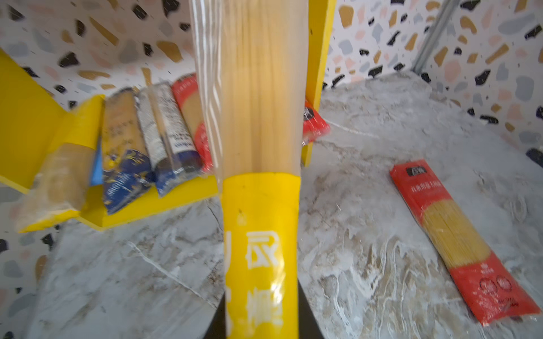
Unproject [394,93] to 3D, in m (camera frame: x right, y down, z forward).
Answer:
(0.420, -0.260, 0.632)

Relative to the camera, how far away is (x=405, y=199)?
0.414 meters

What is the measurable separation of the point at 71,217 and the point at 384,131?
69.9 cm

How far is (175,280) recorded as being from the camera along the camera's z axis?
365mm

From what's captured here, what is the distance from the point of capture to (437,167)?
18.36 inches

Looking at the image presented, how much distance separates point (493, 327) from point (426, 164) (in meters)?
0.284

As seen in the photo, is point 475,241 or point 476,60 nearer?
point 475,241

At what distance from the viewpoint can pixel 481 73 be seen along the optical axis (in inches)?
22.24

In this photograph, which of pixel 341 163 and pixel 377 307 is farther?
pixel 341 163

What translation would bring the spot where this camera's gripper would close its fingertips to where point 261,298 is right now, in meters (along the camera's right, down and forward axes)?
(-0.001, -0.021, -0.044)

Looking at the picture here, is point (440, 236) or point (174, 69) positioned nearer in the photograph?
point (440, 236)

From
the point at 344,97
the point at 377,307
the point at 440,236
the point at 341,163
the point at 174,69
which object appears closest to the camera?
the point at 377,307

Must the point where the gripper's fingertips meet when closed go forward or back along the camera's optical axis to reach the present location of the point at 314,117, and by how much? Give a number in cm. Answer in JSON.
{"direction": "forward", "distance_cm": 22.6}

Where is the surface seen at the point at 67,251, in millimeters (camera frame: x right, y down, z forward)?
(-436, 150, 411)

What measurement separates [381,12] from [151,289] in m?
0.891

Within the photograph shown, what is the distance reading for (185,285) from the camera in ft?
1.181

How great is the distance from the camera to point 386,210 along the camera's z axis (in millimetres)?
413

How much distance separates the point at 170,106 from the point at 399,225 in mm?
518

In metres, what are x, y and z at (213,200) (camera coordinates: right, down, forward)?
(-0.130, 0.051, 0.456)

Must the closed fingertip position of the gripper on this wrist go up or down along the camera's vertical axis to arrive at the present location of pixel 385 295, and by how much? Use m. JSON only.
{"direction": "down", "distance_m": 0.139}

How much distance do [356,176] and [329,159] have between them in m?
0.078

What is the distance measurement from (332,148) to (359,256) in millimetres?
266

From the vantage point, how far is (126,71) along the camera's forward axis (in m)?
0.512

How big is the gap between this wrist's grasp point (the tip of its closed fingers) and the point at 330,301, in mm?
298

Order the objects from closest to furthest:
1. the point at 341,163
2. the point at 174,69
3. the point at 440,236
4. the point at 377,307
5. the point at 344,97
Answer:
the point at 377,307 → the point at 440,236 → the point at 341,163 → the point at 174,69 → the point at 344,97

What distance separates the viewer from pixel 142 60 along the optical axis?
1.653 feet

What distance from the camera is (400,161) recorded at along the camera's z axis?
482 mm
